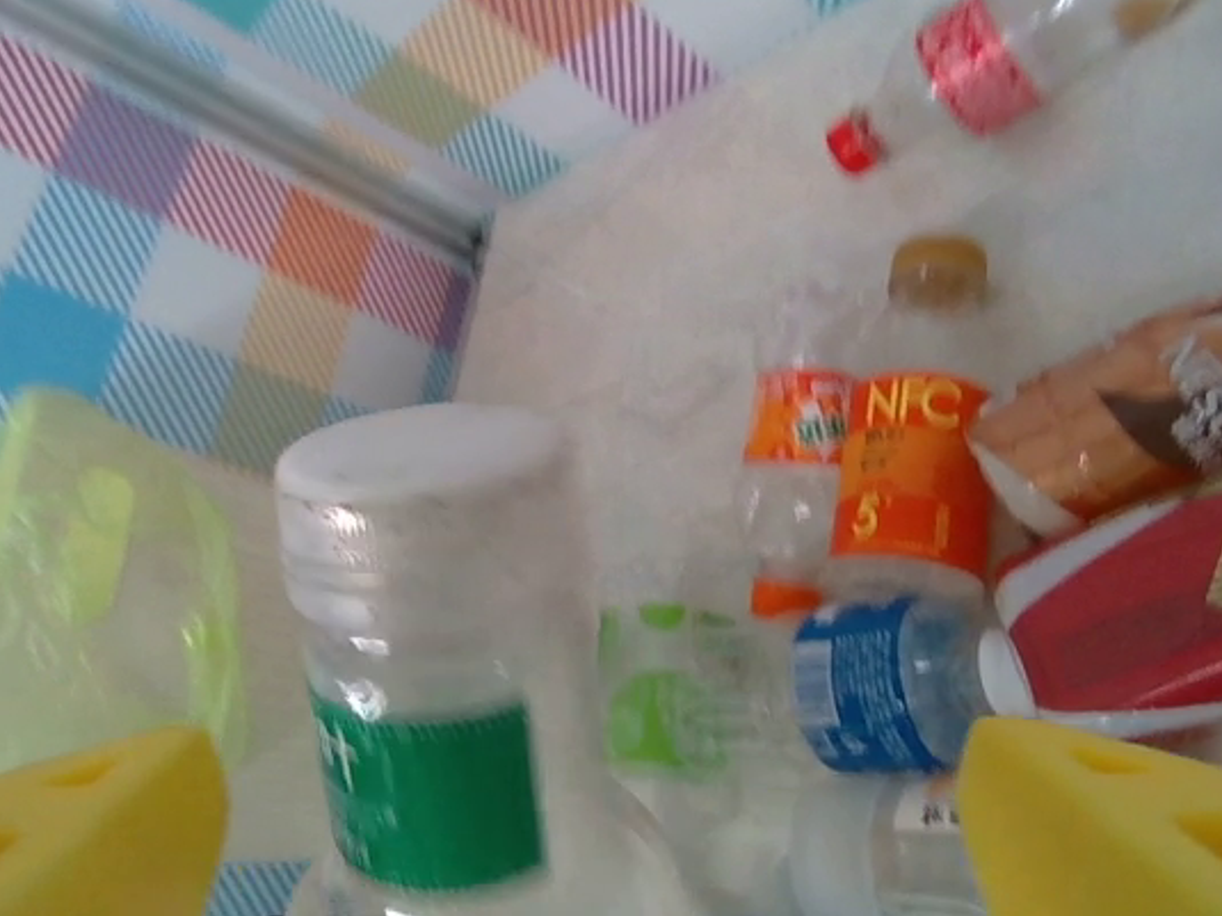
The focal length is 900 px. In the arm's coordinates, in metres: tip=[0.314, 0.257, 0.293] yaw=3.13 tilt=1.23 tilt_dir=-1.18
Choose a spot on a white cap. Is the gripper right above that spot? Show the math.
White cap: pixel (1003, 679)
Spot straight below the gripper: right of the picture
Gap right in the picture ≈ -0.055 m
Gap up in the picture ≈ 0.073 m
Picture right, in the arm's axes = (cos(yaw), sin(yaw)) = (cos(3.13), sin(3.13)) = (-1.000, 0.012)
Picture up, in the arm's axes = (-sin(yaw), cos(yaw)) = (-0.012, -1.000)
Move = gap right · picture right + gap up · picture up = -0.055 · (-1.000, 0.012) + 0.073 · (-0.012, -1.000) = (0.054, -0.074) m
Goal = tip + move = (0.314, 0.257) + (0.054, -0.074) = (0.368, 0.183) m
Length of the move = √(0.054² + (-0.074)²) = 0.092 m
Lined up (within 0.02 m)? 0.092 ≥ 0.02, so no
